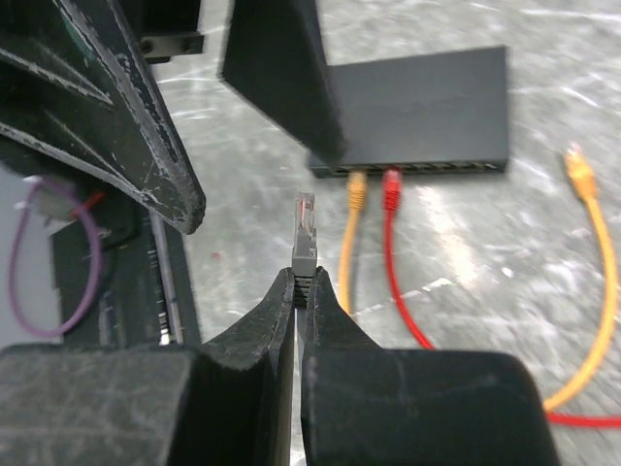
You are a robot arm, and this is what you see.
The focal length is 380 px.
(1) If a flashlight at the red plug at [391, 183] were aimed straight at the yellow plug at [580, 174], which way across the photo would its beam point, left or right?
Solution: Right.
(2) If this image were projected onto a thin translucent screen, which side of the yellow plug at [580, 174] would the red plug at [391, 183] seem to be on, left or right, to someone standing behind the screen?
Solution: Right.
